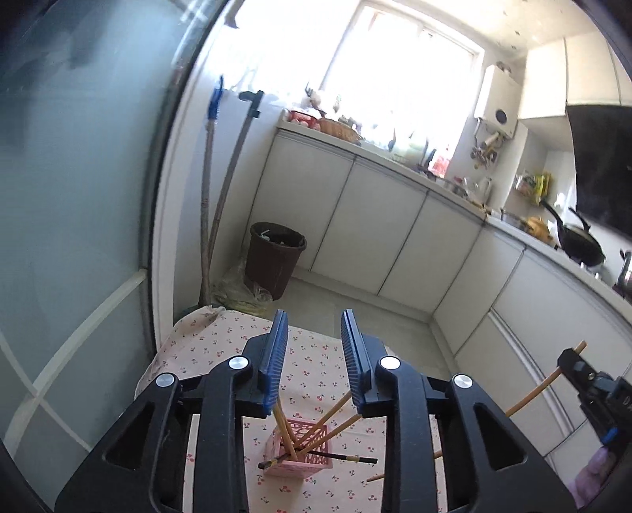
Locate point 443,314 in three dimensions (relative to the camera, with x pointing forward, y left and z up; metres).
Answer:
(1.253, -0.740, -0.329)

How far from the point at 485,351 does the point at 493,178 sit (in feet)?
4.402

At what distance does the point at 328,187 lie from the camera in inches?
44.58

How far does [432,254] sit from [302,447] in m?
1.184

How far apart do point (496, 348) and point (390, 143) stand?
1.412m

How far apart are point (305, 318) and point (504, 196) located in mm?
1534

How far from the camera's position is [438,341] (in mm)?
1211

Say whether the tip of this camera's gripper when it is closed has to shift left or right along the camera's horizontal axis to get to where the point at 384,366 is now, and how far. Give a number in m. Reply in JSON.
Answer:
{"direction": "right", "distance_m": 0.024}

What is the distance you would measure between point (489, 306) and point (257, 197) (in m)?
1.247

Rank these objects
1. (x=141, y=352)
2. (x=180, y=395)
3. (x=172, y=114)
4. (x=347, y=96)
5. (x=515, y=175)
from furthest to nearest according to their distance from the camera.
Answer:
(x=347, y=96) → (x=515, y=175) → (x=141, y=352) → (x=172, y=114) → (x=180, y=395)

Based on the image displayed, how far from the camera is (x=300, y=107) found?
1.272 metres

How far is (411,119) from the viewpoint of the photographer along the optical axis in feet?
4.918

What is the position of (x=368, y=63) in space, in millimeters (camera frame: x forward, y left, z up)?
(1387, -401, 1483)

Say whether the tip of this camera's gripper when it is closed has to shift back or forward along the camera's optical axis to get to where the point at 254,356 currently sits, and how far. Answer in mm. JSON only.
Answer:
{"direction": "back", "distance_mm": 43}

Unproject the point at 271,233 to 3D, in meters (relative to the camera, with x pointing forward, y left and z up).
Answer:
(1.150, 0.211, 0.118)

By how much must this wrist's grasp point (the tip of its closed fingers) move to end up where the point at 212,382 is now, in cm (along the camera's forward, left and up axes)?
(-6.3, 3.4, -0.6)

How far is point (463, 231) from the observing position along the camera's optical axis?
1147 mm

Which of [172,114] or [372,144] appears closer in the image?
[172,114]

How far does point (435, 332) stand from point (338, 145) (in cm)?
116.4

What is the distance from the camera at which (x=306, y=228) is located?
1.219 m

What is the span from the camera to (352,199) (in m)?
1.143

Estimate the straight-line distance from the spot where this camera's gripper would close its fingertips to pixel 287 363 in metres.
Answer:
0.409

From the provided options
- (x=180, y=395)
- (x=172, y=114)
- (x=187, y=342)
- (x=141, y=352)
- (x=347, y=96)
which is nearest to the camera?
(x=180, y=395)

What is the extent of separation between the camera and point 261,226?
1.100 m

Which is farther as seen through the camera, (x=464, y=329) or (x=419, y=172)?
(x=419, y=172)

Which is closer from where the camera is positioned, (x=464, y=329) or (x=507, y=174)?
(x=464, y=329)

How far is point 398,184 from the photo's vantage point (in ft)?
3.599
